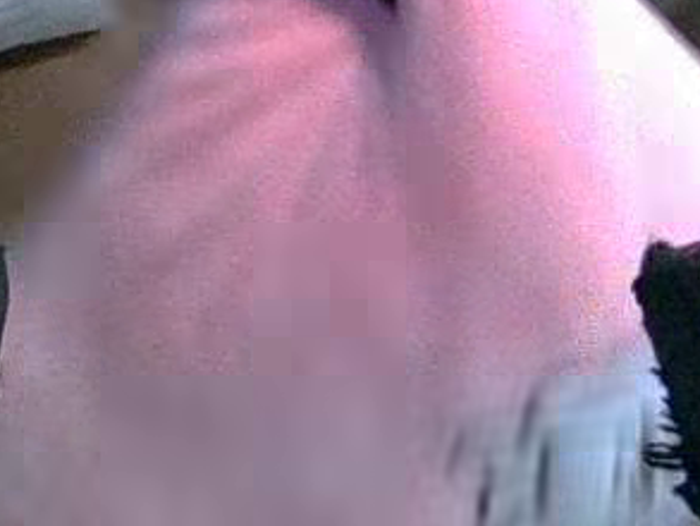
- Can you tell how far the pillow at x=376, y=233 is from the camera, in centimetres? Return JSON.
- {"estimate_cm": 24.0}
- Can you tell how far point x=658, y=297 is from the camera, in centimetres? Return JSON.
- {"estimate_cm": 10.8}
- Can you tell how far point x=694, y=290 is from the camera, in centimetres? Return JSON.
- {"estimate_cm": 10.1}
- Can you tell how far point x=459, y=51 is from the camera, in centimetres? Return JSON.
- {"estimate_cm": 22.4}
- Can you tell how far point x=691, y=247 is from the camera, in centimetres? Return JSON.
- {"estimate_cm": 10.4}
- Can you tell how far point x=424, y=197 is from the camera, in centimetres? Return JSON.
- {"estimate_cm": 23.3}
